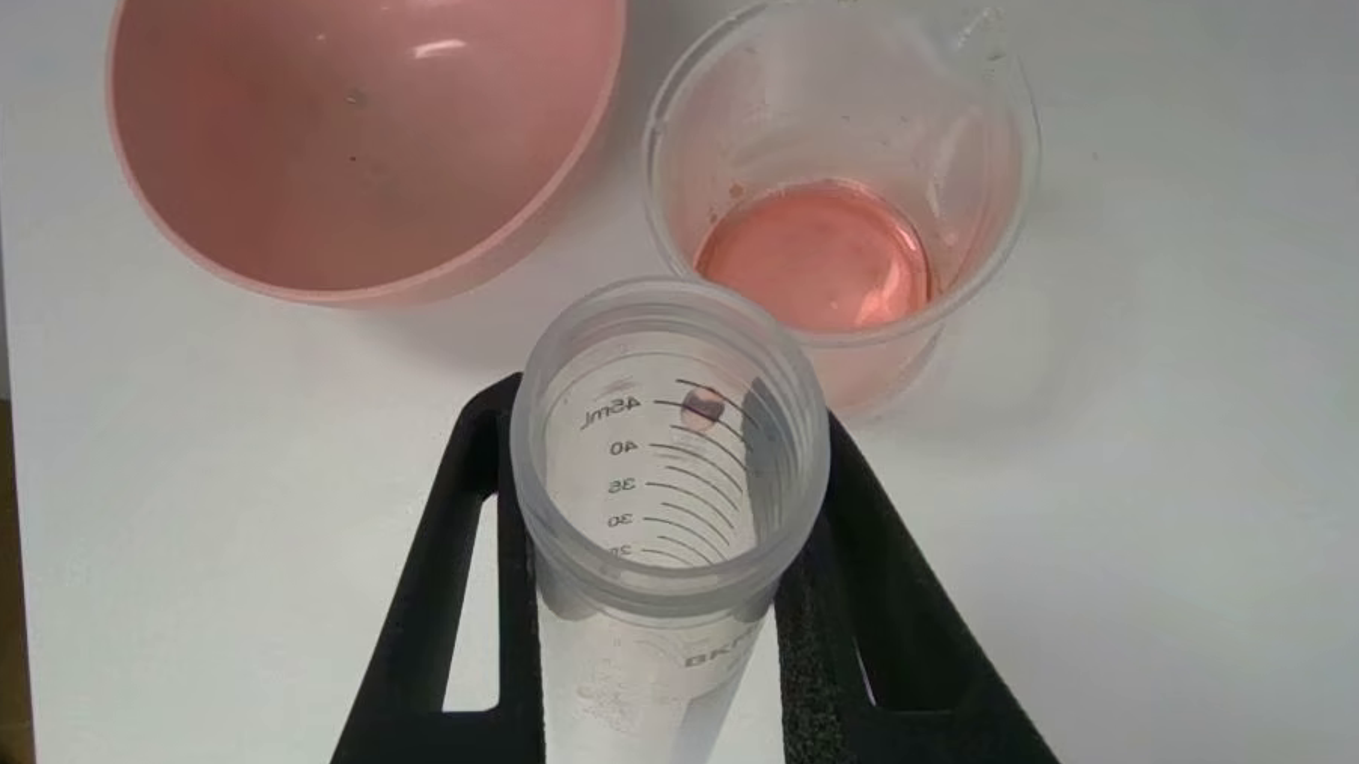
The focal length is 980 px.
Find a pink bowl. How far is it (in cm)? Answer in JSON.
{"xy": [368, 51], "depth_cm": 33.0}
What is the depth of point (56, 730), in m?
0.34
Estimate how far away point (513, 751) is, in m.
0.08
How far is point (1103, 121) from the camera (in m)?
0.29
